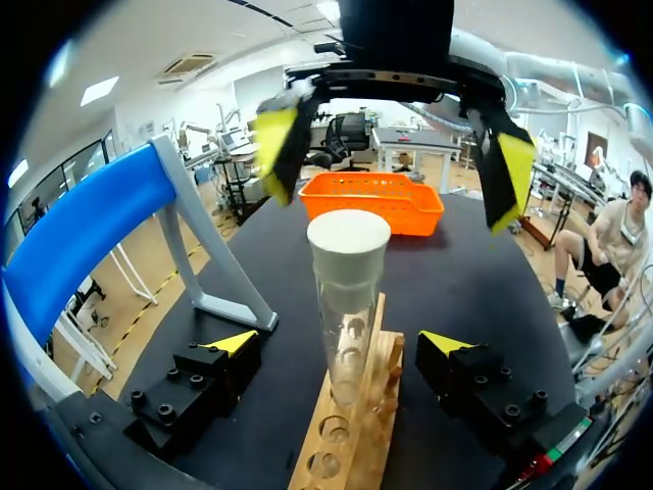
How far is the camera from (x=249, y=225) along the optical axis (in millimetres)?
518

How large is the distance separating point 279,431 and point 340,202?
381mm

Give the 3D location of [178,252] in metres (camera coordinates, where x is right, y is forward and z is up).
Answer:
(-0.216, 0.237, 0.004)

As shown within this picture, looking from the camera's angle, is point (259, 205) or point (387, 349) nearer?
point (387, 349)

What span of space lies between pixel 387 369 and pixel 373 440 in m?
0.083

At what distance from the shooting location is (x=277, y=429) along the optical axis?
171 millimetres

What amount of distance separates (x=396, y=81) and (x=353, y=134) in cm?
319.4

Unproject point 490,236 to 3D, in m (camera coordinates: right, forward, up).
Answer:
(0.360, 0.417, 0.045)

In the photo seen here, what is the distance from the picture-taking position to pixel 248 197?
92.77 inches

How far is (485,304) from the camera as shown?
27.7 cm

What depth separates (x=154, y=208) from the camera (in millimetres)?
142

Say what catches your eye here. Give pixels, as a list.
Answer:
- white stopper [350, 240]
- clear test tube [346, 324]

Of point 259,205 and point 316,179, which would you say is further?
point 259,205

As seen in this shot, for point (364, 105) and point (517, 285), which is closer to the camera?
point (517, 285)

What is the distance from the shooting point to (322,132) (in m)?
3.326

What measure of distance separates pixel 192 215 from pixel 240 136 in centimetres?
225.2

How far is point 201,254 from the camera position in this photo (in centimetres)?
179.2

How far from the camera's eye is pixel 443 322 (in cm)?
26.7
